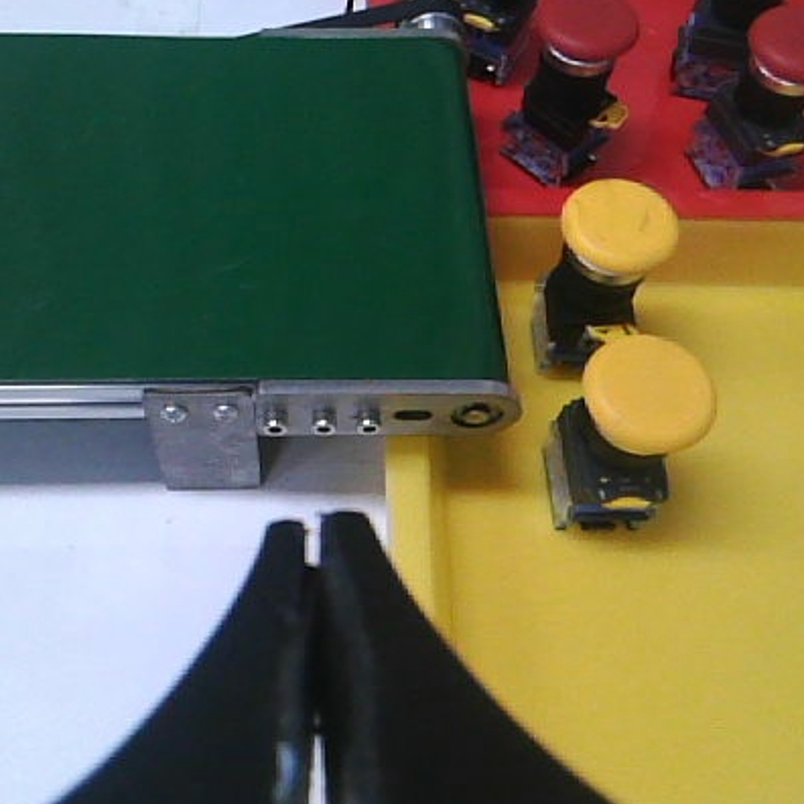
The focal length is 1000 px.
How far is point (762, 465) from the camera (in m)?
0.360
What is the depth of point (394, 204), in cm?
33.5
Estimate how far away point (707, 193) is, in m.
0.389
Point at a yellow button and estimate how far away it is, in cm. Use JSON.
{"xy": [648, 390], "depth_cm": 28.8}
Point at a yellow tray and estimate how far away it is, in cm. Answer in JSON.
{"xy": [748, 660], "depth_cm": 32.2}
